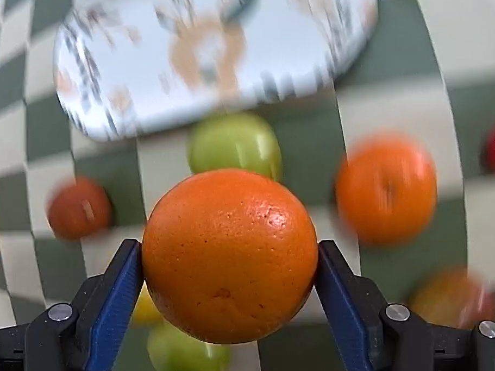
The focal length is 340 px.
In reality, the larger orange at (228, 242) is 2 inches wide.
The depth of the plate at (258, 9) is 9 inches.
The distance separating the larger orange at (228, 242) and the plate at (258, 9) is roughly 8 inches.
